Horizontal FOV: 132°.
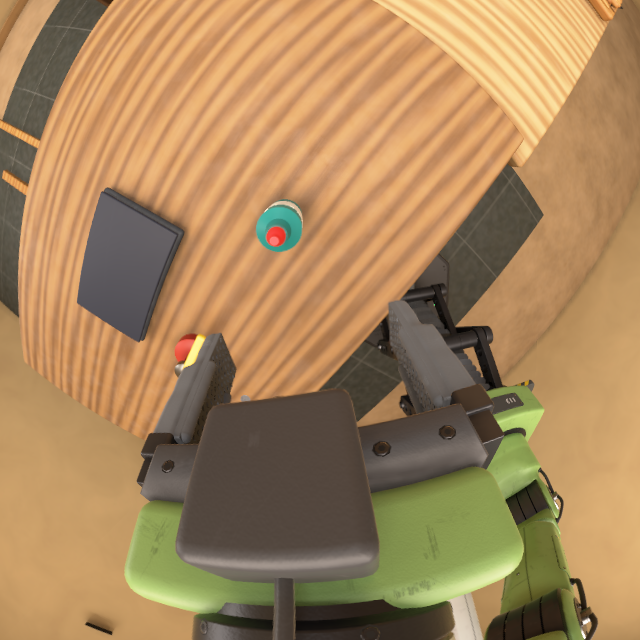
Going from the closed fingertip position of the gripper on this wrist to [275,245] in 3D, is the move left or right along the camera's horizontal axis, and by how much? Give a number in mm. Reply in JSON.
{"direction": "left", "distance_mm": 43}

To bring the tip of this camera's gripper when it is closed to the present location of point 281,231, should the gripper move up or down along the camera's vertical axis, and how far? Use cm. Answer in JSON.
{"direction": "up", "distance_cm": 10.9}

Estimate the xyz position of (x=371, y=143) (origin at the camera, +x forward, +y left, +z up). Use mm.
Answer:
(392, -86, 294)

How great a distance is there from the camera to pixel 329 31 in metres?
0.282

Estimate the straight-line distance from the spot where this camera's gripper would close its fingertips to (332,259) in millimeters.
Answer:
358

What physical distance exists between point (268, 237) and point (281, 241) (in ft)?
0.050

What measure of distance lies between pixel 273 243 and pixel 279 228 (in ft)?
0.078

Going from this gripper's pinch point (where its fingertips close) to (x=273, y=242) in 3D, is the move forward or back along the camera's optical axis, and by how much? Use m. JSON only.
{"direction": "forward", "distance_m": 0.129}

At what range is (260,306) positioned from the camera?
0.532m

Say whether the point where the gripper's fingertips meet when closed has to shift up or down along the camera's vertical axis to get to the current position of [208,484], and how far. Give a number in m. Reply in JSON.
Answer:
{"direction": "down", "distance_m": 0.017}

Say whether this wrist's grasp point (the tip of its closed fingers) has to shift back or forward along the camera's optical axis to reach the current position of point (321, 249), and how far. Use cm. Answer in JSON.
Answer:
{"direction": "forward", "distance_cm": 32.5}

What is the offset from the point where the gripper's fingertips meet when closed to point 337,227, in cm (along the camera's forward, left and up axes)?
(30.7, -3.8, 17.1)

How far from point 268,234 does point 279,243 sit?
1.6 cm

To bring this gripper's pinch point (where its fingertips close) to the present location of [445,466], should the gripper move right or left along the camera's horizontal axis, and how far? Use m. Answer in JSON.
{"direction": "right", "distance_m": 0.037}

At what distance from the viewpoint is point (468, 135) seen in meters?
0.379

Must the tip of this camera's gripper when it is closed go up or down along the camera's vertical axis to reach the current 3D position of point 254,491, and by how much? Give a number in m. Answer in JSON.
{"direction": "down", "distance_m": 0.017}

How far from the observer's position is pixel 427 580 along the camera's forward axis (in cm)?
3.2

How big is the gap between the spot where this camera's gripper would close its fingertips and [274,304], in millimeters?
384

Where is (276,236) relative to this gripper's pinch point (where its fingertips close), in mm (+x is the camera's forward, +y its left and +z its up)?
(129, 39, 100)

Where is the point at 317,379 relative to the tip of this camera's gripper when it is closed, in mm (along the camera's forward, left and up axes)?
(475, -2, -128)
